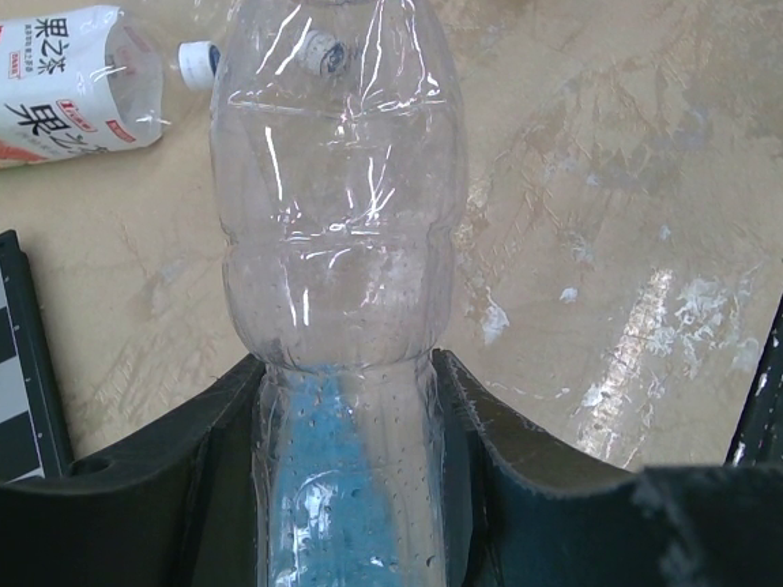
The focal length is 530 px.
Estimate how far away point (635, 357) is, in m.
0.298
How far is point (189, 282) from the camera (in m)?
0.345
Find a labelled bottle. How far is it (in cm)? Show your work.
Pixel: (42, 89)
Edges: (65, 13), (86, 153)
Size in pixels = √((86 - 65)² + (153 - 13)²) = 142 px
Physical size ≈ 8.7 cm
Distance = focal length · physical size / size in pixels = 530 · 8.7 / 142 = 32.5 cm
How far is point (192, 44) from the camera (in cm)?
34.0
